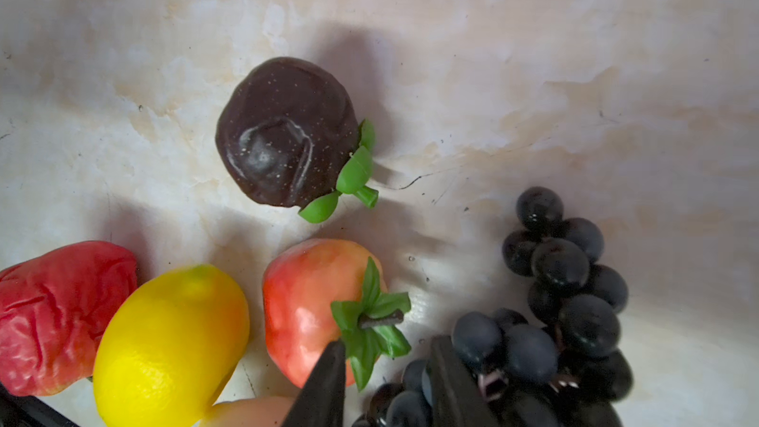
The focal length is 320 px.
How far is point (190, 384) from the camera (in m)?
0.147
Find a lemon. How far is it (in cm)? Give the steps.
Pixel: (172, 346)
Edges: (112, 318), (224, 385)
Apparent size = √((224 − 112)² + (385 − 318)²) = 131 px
True size ≈ 6.0 cm
Distance = focal length × true size / apparent size = 320 × 6.0 / 131 = 14.7 cm
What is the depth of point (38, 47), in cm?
23.5
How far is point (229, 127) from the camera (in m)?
0.122
